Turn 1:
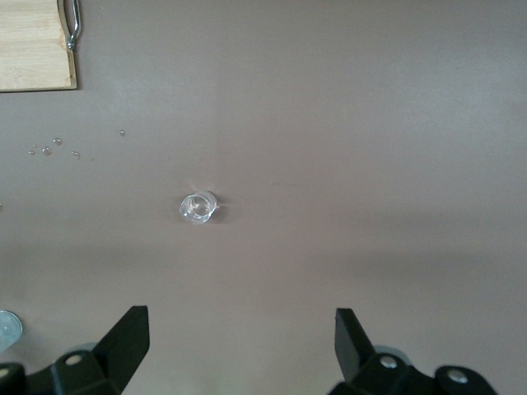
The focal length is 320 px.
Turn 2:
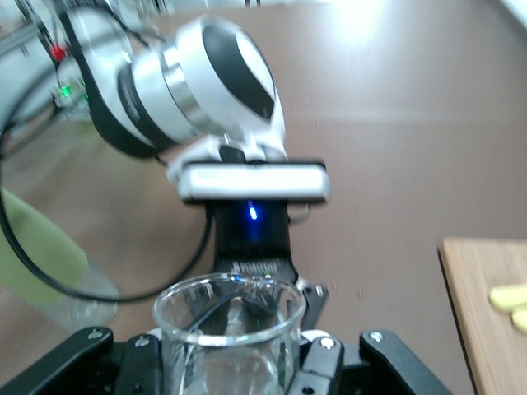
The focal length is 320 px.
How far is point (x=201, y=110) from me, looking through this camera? roughly 0.280 m
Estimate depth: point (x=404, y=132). roughly 0.583 m
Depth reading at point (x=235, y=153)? roughly 0.273 m
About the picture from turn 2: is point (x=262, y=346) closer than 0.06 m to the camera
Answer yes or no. no
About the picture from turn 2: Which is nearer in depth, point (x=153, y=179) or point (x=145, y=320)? point (x=145, y=320)
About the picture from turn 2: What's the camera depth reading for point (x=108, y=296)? roughly 0.393 m
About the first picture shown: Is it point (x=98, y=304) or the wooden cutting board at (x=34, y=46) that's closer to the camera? the wooden cutting board at (x=34, y=46)
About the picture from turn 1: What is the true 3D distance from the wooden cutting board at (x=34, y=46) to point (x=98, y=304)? roughly 0.467 m
